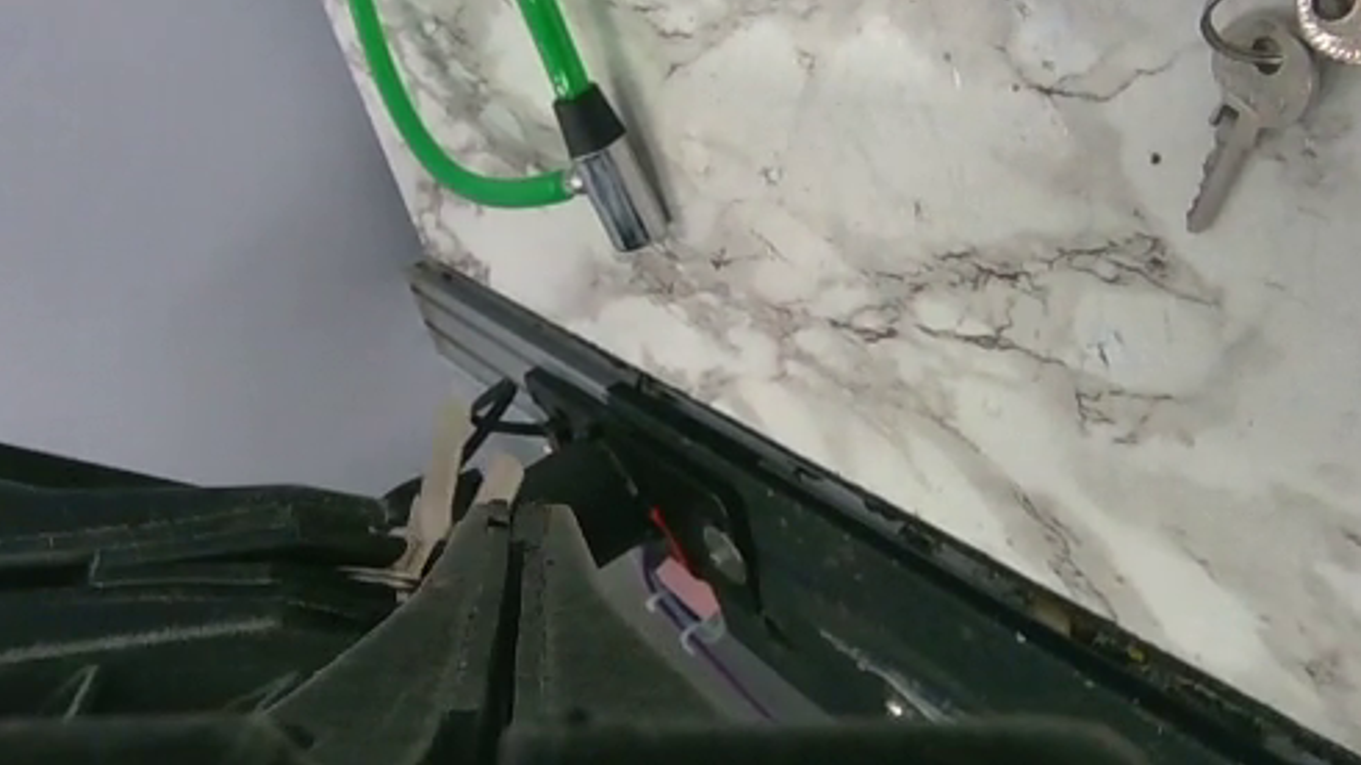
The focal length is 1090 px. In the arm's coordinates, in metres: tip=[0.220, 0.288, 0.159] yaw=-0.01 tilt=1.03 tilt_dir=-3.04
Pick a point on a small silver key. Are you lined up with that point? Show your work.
Small silver key: at (1265, 95)
Where the gripper would land if it went straight down: (1225, 136)
Gap right in the picture ≈ 0.003 m
Gap up in the picture ≈ 0.011 m
Picture right, in the arm's axes = (cos(yaw), sin(yaw)) = (cos(-0.01), sin(-0.01)) = (1.000, -0.010)
Picture up, in the arm's axes = (-sin(yaw), cos(yaw)) = (0.010, 1.000)
Move = gap right × picture right + gap up × picture up = 0.003 × (1.000, -0.010) + 0.011 × (0.010, 1.000) = (0.003, 0.011) m
New position = tip + move = (0.220, 0.288) + (0.003, 0.011) = (0.223, 0.299) m
Distance to move = √(0.003² + 0.011²) = 0.011 m
Lined up (within 0.02 m)? 0.011 < 0.02, so yes
